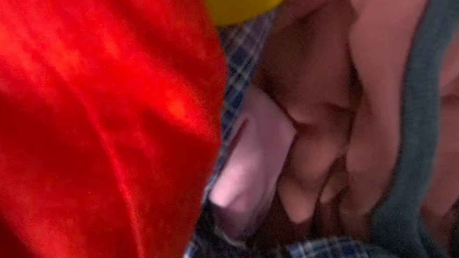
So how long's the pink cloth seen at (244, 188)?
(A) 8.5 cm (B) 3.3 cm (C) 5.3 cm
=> C
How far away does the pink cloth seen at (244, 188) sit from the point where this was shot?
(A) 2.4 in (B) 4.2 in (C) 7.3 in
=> B
